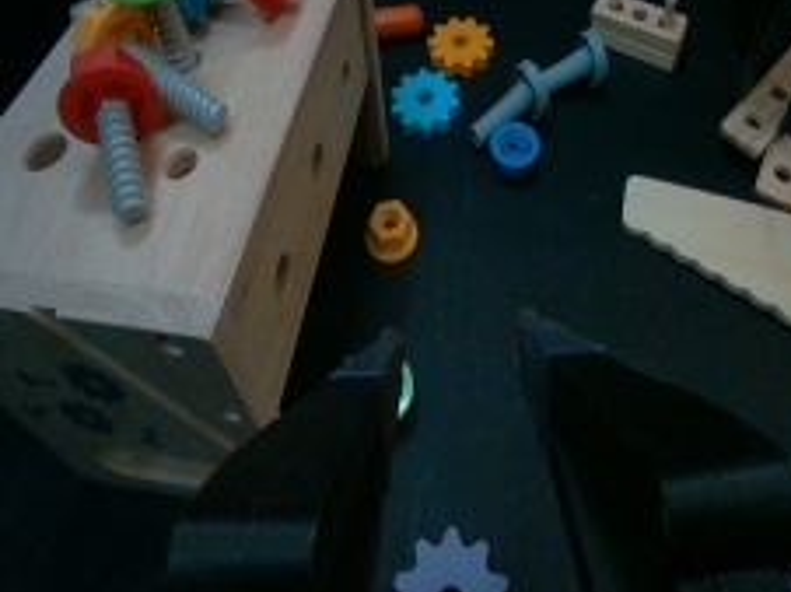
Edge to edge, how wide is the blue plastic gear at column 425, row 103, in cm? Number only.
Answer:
4.5
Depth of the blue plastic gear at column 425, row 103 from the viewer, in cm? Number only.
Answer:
40.7
